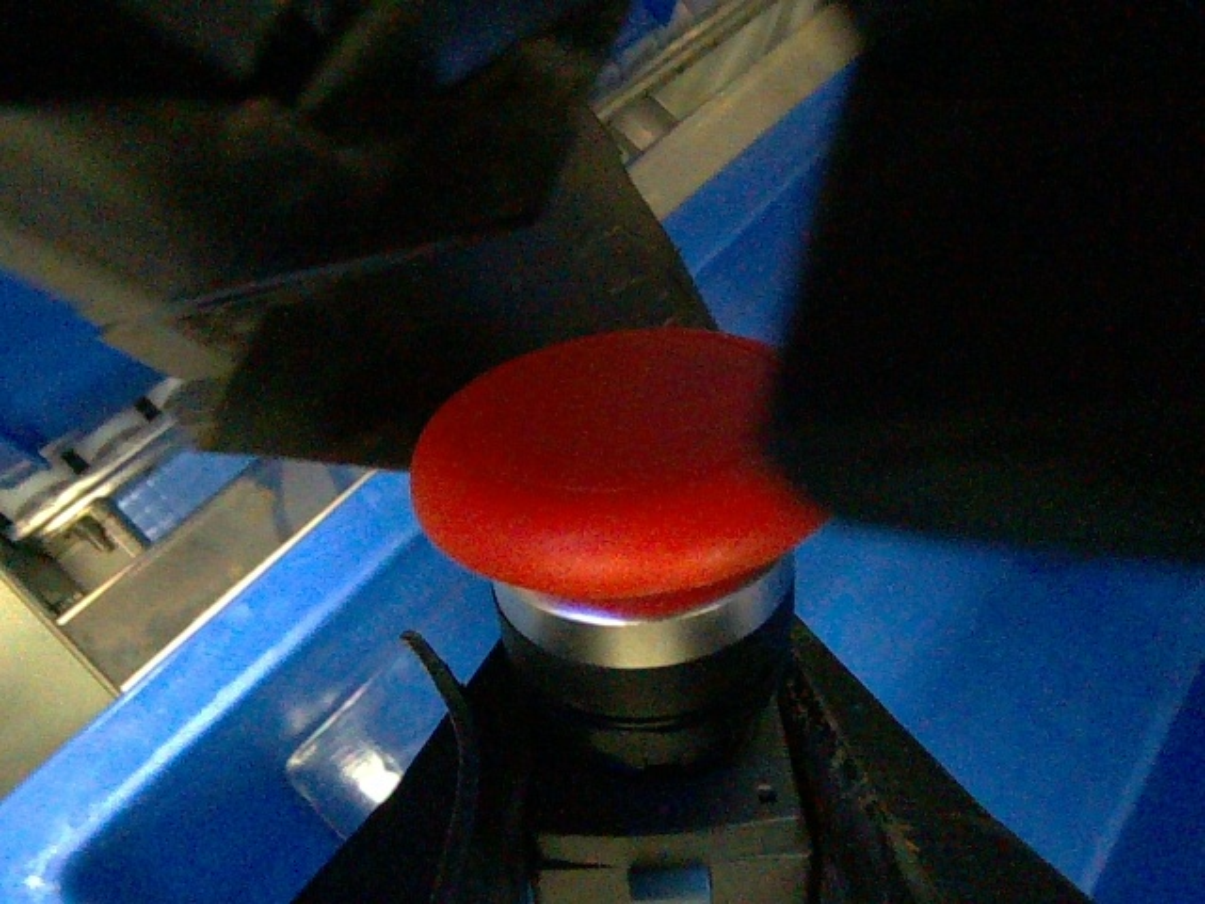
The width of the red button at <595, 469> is 3 cm.
